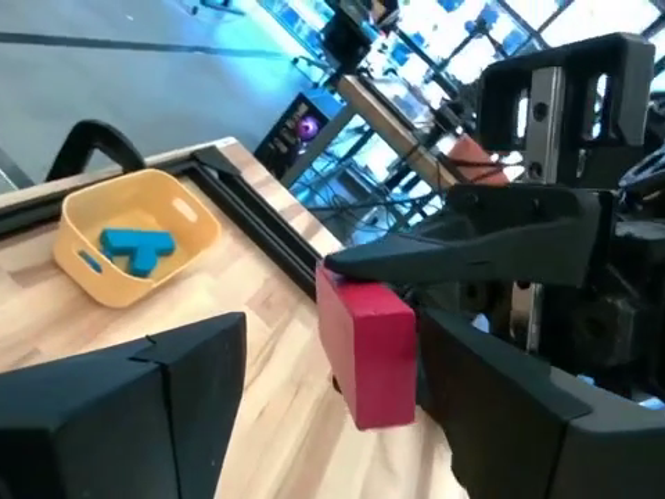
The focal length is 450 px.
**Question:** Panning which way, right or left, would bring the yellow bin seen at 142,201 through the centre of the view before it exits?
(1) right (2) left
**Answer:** 2

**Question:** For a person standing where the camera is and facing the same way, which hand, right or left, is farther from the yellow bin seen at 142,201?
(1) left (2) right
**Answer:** 2

